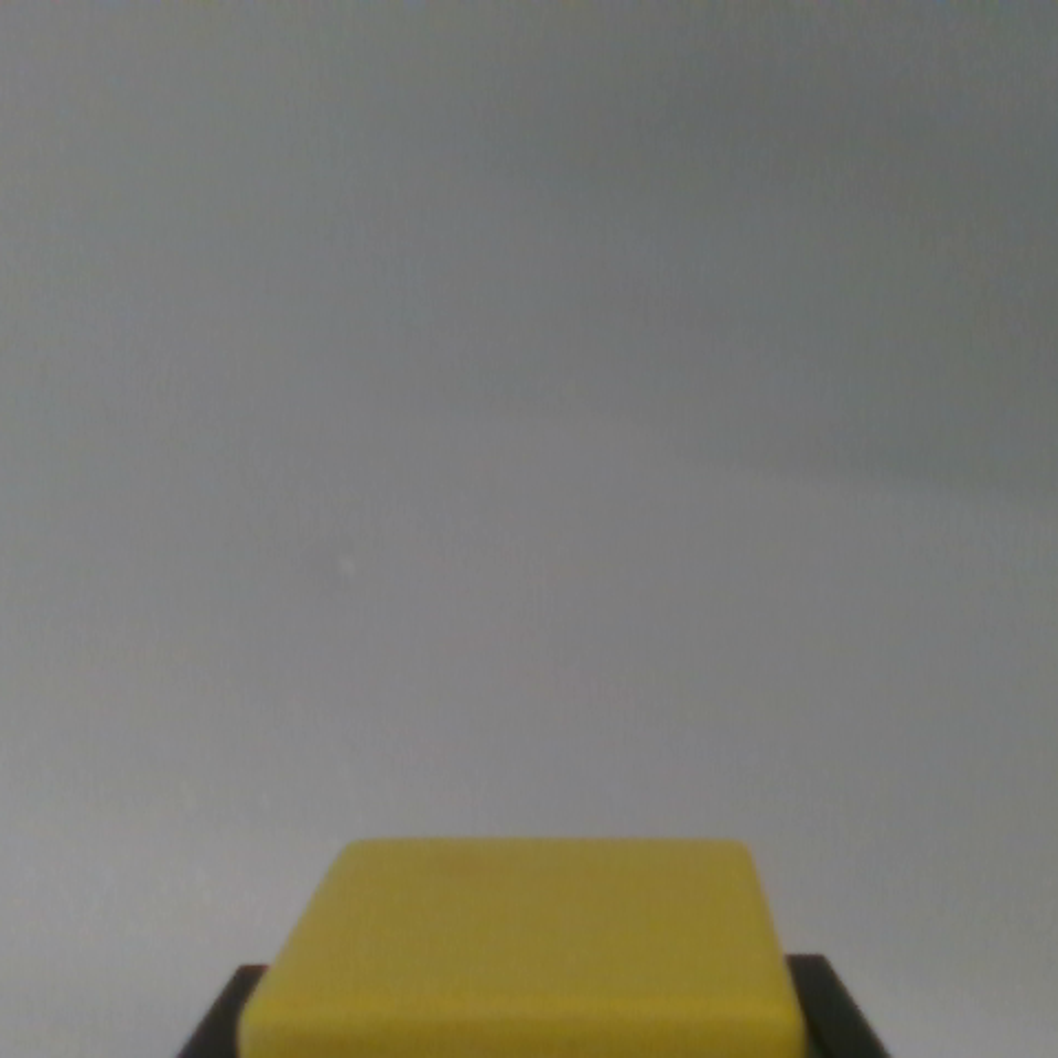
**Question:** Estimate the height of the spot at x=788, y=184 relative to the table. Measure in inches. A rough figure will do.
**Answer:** 0

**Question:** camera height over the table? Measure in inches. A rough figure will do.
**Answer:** 12

